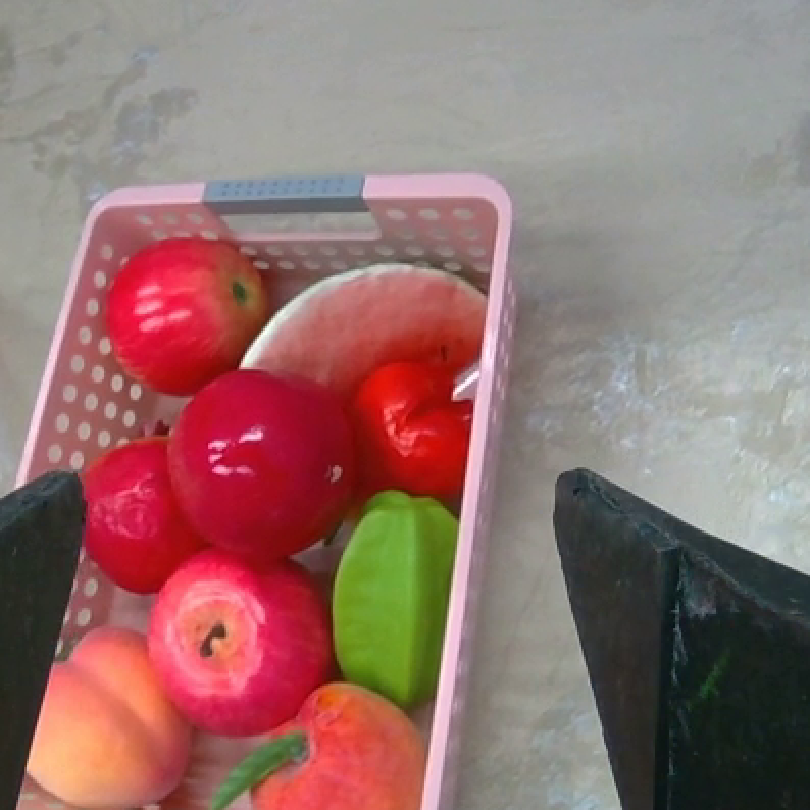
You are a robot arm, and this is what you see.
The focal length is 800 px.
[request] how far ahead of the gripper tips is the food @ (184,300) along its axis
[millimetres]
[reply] ~182 mm.
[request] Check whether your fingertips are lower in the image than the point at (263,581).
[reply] Nope.
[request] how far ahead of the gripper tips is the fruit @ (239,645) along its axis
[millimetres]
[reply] ~42 mm.
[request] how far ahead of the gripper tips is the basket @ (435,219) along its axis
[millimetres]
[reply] ~195 mm.
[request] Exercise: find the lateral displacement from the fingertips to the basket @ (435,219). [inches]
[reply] 1.9 in right.
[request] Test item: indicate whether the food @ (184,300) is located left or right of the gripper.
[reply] Left.
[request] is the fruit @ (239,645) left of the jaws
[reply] Yep.
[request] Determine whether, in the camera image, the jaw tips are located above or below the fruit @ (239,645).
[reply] Above.
